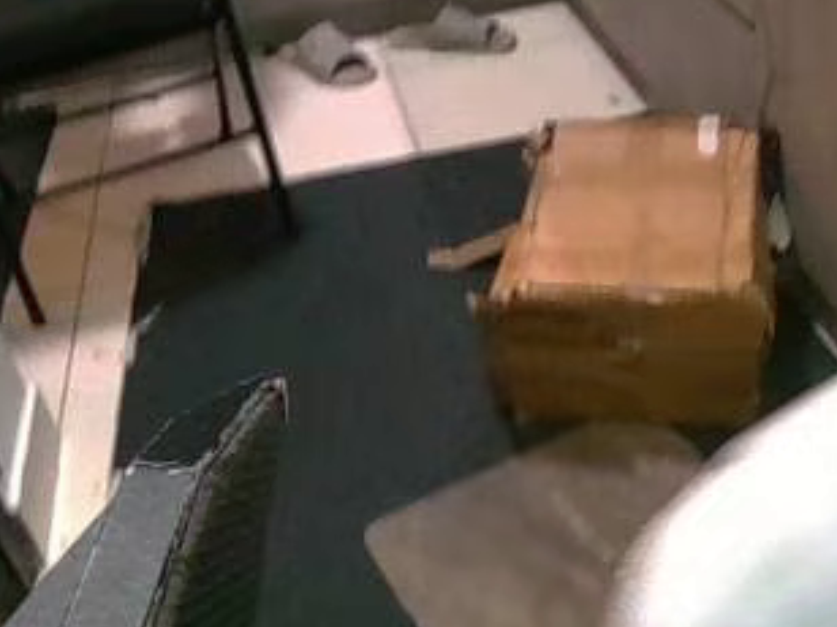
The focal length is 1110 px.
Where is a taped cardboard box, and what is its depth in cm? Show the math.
Position in the image: (626, 308)
Opposite edges: (501, 271), (770, 271)
Span in pixels = 770 - 501 = 269 px
True span ≈ 26.6 cm
Depth = focal length · true span / span in pixels = 1110 · 26.6 / 269 = 109.8 cm
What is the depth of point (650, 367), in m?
1.105
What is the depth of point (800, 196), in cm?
120.8
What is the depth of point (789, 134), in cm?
119.8
